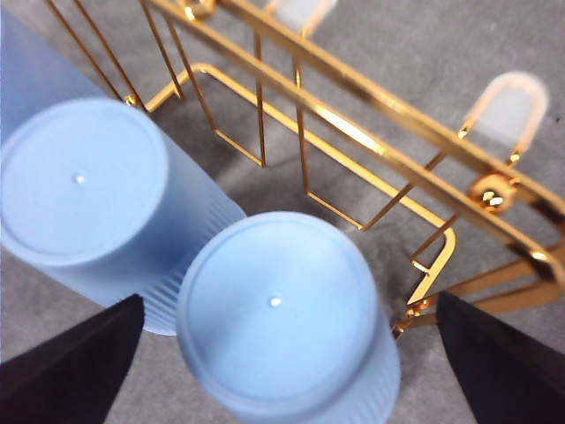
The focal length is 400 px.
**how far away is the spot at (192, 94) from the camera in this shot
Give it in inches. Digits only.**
11.8

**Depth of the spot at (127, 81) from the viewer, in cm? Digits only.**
25.7

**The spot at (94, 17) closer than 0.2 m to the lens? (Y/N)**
N

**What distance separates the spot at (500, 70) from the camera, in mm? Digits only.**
289

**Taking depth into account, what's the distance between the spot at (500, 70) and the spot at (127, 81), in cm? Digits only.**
25.9

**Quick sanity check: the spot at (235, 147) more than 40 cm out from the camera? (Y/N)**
N

